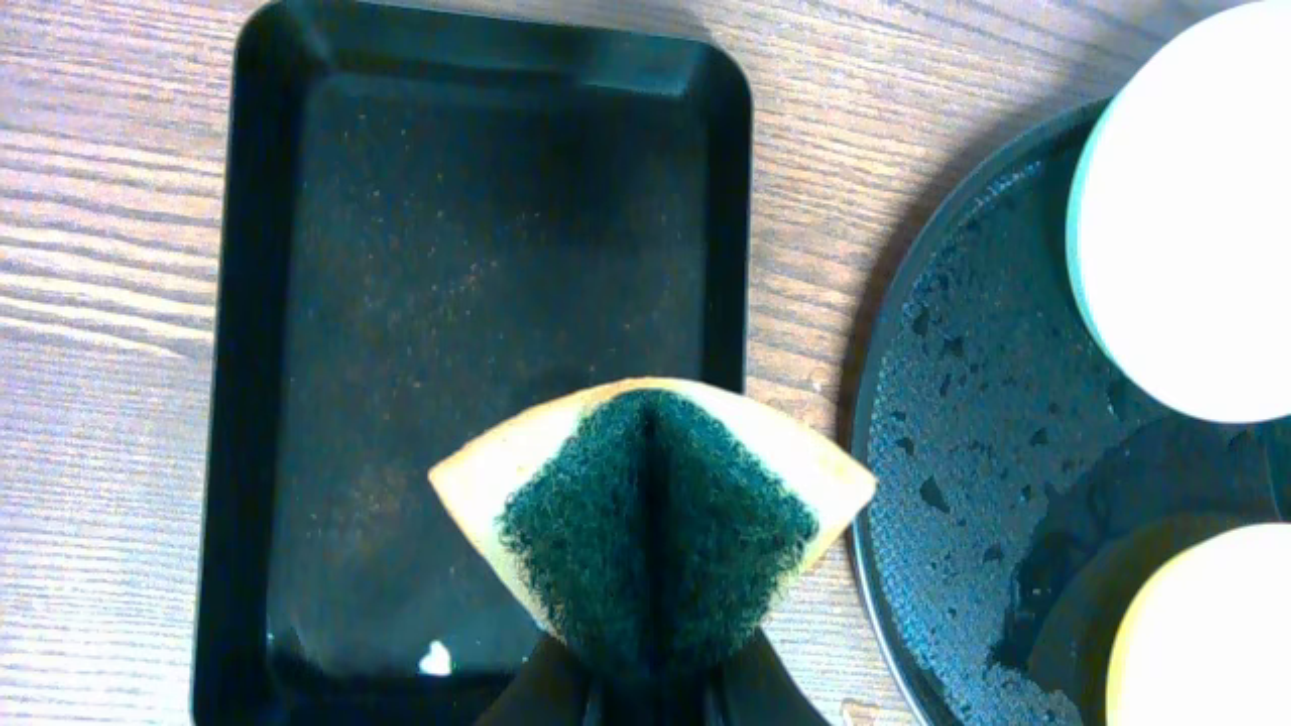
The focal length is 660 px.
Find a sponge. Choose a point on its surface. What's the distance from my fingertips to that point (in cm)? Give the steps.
Where the fingertips would meet: at (643, 594), depth ≈ 9.5 cm
Sponge: at (648, 503), depth ≈ 7.0 cm
Ahead = object depth − fingertip depth = 7.0 − 9.5 = -2.5 cm
Right of the fingertips ≈ 0.1 cm
Down from the fingertips ≈ -1.9 cm
Total distance = √(ahead² + right² + down²) = √((-2.5)² + 0.1² + (-1.9)²) = 3.1 cm
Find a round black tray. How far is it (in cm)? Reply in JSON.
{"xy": [1055, 482], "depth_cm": 30.7}
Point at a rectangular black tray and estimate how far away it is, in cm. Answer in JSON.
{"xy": [487, 261], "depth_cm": 27.7}
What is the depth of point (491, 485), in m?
0.069
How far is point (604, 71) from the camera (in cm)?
27.6
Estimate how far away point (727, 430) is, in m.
0.071
